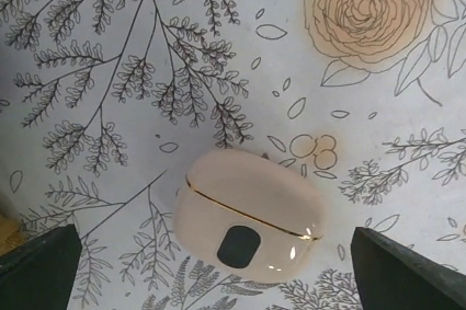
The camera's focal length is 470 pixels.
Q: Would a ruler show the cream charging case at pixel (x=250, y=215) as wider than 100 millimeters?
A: no
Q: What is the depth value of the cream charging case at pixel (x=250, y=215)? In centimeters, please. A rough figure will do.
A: 16 centimeters
